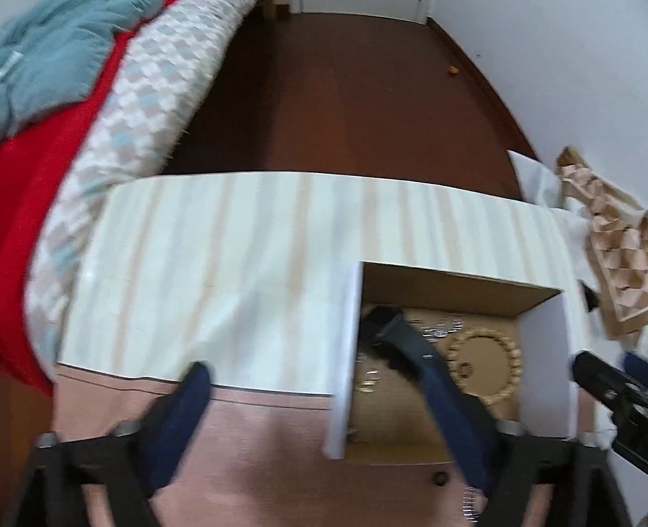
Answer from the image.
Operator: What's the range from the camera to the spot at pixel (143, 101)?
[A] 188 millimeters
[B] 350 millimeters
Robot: [B]
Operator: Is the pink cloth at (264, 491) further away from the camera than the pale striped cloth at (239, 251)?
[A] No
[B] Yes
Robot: [A]
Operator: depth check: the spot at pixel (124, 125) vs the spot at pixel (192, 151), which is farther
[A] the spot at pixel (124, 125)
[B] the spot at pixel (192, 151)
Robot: [B]
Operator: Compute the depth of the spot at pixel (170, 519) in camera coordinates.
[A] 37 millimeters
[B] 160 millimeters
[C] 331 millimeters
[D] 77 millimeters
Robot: [B]
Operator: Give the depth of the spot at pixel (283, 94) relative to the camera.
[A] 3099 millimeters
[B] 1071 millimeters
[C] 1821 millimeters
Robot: [B]
